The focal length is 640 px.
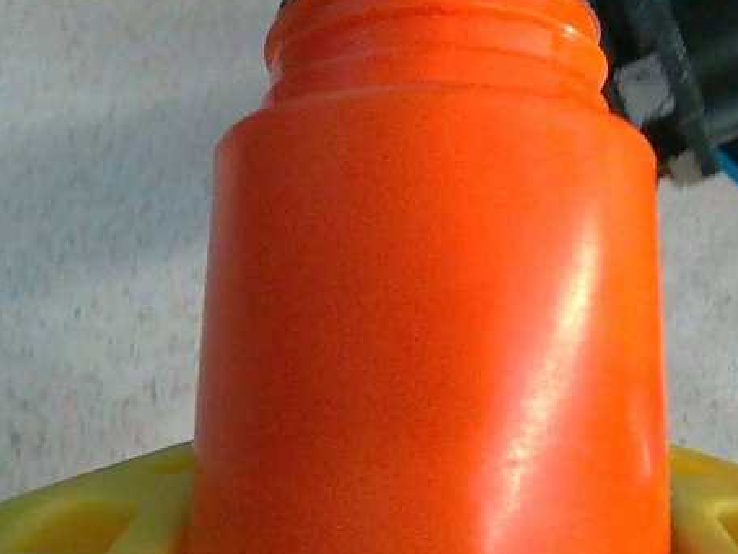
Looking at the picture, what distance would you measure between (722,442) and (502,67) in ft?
1.379

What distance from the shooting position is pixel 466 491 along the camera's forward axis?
0.050 m

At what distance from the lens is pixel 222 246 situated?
0.207ft

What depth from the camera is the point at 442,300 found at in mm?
52

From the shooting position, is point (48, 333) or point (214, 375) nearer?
point (214, 375)

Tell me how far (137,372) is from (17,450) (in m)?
0.055

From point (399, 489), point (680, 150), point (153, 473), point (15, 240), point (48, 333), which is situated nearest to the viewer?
point (399, 489)

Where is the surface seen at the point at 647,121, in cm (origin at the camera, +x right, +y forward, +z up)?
(7.4, 16.1, 4.1)

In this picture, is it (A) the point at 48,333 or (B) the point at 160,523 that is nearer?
(B) the point at 160,523

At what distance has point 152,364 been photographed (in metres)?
0.307

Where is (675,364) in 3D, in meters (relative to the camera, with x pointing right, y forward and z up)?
(0.211, 0.426, -0.060)

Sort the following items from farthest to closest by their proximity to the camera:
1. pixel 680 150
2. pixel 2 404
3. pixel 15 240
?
pixel 15 240 → pixel 2 404 → pixel 680 150

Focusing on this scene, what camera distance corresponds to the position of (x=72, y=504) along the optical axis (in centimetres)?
7.1

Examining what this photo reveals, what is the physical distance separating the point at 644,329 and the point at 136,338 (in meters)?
0.288

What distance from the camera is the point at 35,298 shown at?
1.007 feet

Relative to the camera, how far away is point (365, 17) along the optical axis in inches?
2.37

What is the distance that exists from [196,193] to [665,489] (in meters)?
0.349

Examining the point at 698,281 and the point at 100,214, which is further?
the point at 698,281

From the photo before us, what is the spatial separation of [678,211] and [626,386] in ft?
1.828

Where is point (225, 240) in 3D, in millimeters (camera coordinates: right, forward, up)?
(-14, 62, 4)

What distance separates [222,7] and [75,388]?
33.1 centimetres

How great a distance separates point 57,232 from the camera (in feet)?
1.087

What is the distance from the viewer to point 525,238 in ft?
0.172
